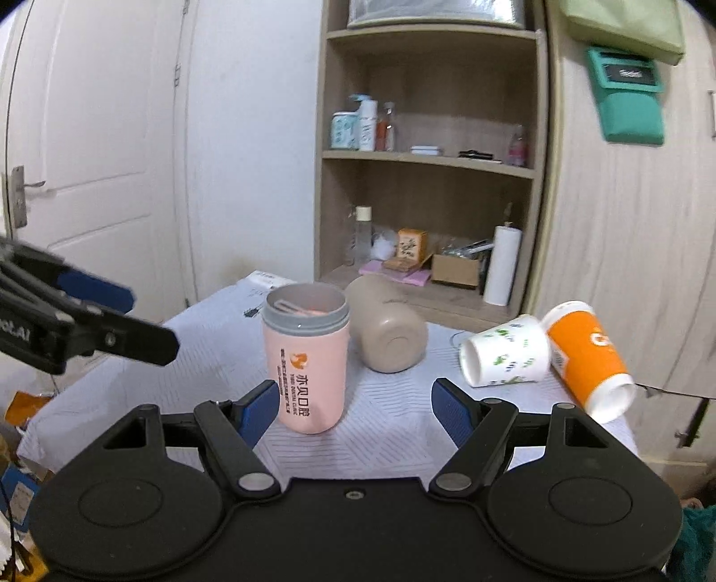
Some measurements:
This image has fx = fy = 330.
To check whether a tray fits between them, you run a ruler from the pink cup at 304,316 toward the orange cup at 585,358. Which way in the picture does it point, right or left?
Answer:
Right
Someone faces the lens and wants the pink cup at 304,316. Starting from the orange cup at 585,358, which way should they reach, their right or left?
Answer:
Right
